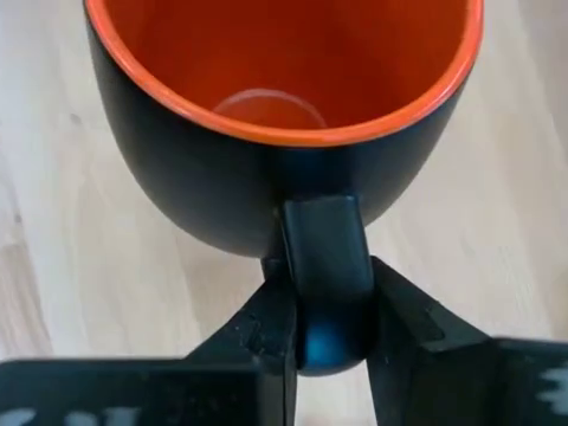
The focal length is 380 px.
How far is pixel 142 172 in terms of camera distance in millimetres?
93

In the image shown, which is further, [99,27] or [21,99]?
[21,99]

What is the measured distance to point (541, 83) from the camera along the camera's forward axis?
0.280 m

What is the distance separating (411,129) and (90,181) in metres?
0.239

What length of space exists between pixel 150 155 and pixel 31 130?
227 mm

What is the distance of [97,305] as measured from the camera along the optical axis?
0.821 feet

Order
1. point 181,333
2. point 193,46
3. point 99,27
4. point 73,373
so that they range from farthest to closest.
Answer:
1. point 181,333
2. point 193,46
3. point 99,27
4. point 73,373

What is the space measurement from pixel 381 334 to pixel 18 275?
25.8cm

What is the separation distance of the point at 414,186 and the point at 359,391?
143 millimetres

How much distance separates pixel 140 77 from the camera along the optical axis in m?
0.070

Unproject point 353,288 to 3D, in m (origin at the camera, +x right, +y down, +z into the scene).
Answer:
(0.014, 0.015, 0.079)

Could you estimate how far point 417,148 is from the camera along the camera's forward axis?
8.2 centimetres

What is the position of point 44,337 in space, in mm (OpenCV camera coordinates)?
(-154, 80, 247)

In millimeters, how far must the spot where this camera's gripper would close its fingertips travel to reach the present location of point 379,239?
163

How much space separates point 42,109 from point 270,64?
0.199 m

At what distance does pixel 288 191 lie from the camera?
0.258ft

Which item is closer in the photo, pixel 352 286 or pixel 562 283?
pixel 352 286

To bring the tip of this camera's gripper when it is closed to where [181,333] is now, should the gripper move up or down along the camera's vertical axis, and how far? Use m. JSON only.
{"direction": "down", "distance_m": 0.060}

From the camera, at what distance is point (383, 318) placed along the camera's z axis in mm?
77

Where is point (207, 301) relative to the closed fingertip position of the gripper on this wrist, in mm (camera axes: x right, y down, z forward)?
(-61, 39, 145)

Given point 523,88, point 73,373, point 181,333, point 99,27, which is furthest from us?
point 523,88

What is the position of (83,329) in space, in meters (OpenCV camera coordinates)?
(-0.130, 0.075, 0.248)

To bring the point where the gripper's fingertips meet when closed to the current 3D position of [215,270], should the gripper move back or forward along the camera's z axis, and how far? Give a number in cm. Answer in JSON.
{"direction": "forward", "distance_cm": 14.7}

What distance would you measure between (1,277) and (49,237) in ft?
0.128

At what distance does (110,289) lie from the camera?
0.251 metres

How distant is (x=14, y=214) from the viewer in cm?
25.2

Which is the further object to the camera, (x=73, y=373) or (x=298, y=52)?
(x=298, y=52)
